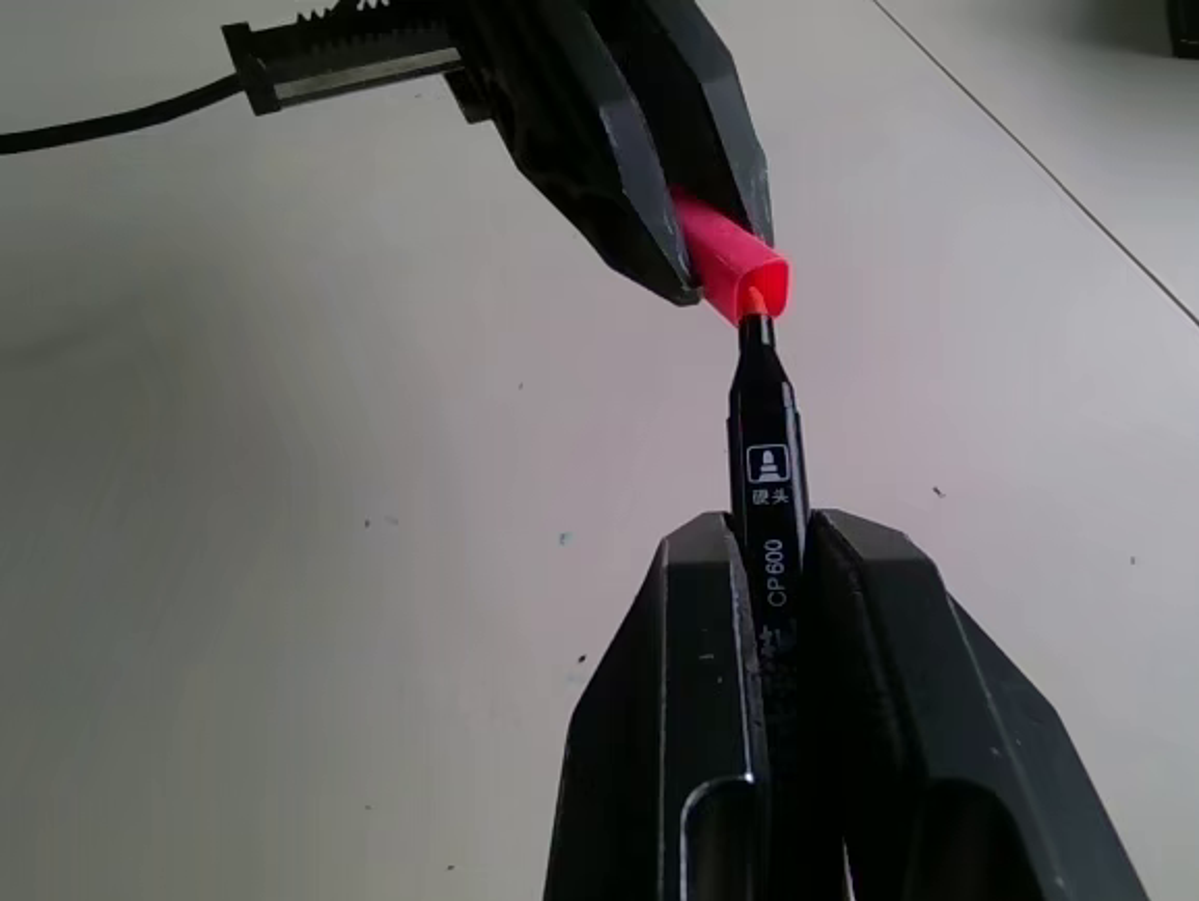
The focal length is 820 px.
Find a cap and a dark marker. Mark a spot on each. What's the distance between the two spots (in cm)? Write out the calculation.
Cap: at (737, 262), depth ≈ 11.1 cm
Dark marker: at (766, 484), depth ≈ 9.6 cm
Difference in the image plane ≈ 3.0 cm
Depth difference = 11.1 - 9.6 = 1.5 cm
Straight-line distance = √(difference in the image plane² + depth difference²) = √(3.0² + 1.5²) = 3.4 cm
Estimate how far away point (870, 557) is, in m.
0.07
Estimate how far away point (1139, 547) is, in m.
0.21
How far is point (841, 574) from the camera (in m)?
0.08
